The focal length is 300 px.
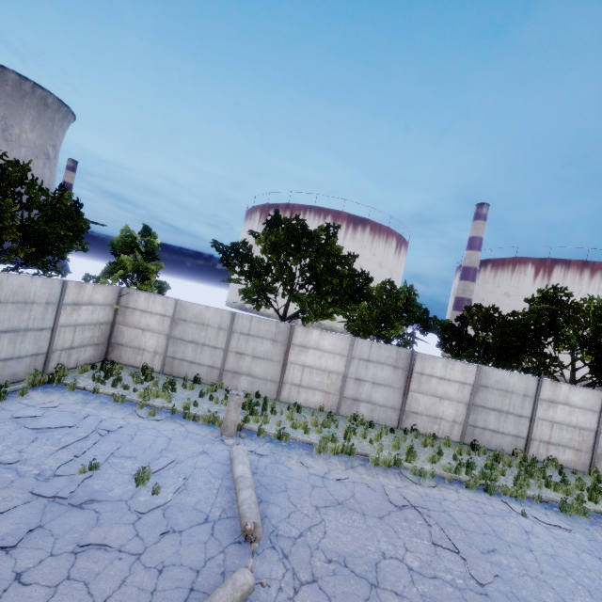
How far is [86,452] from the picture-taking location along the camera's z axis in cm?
736

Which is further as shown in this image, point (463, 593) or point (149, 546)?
point (463, 593)

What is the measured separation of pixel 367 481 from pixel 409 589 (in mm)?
3411

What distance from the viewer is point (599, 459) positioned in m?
13.6

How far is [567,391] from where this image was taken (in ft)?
45.1

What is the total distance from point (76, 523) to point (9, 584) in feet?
3.93

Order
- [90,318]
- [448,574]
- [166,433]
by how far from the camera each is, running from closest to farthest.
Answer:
[448,574] < [166,433] < [90,318]

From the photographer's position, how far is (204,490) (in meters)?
6.98

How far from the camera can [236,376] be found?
14438 mm

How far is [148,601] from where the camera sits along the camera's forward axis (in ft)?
14.3

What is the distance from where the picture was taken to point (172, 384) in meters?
13.2

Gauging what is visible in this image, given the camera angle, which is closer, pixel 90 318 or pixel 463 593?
pixel 463 593

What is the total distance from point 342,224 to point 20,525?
77322 mm

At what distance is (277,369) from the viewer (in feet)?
47.0

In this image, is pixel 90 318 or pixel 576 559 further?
pixel 90 318

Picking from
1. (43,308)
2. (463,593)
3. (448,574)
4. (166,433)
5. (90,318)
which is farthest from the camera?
(90,318)

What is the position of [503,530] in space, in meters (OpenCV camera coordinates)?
(5.35, 6.05, 7.95)

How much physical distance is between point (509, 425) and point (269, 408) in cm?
1100

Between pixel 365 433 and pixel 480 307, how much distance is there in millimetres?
11600

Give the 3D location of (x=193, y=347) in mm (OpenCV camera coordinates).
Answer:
(-5202, 2249, 14539)

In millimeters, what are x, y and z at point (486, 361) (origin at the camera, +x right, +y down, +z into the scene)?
(11514, 3760, 18656)

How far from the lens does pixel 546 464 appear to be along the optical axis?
43.3ft

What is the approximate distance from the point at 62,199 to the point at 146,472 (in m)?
12.8
